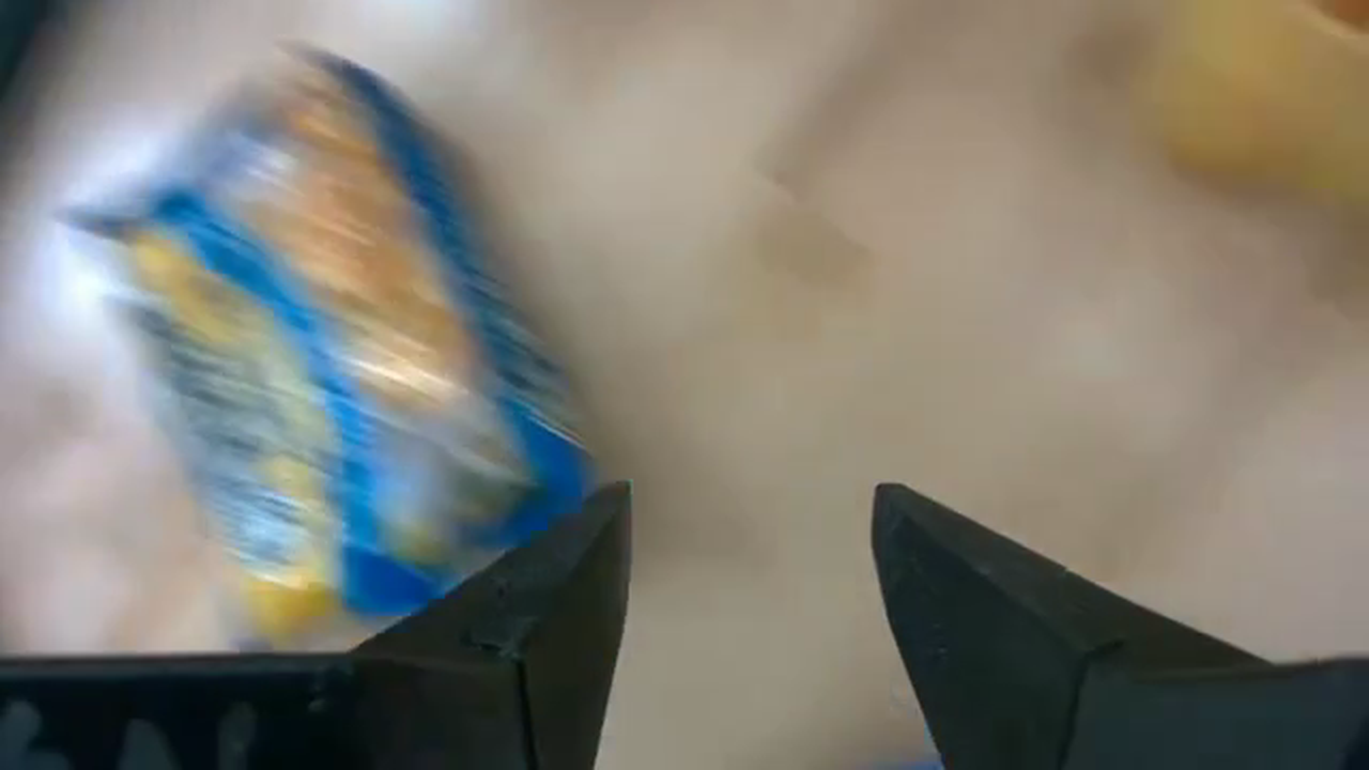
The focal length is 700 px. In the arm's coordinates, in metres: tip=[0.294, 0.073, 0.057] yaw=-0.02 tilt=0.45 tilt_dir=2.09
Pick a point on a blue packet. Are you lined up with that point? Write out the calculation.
Blue packet: at (321, 343)
Where the gripper would land: (794, 477)
Gap right in the picture ≈ -0.117 m
Gap up in the picture ≈ 0.034 m
Picture right, in the arm's axes = (cos(yaw), sin(yaw)) = (cos(-0.02), sin(-0.02)) = (1.000, -0.020)
Picture up, in the arm's axes = (-sin(yaw), cos(yaw)) = (0.020, 1.000)
Move = gap right × picture right + gap up × picture up = -0.117 × (1.000, -0.020) + 0.034 × (0.020, 1.000) = (-0.116, 0.036) m
New position = tip + move = (0.294, 0.073) + (-0.116, 0.036) = (0.178, 0.109) m
Distance to move = √((-0.116)² + 0.036²) = 0.121 m
Lined up (within 0.02 m)? 0.121 ≥ 0.02, so no
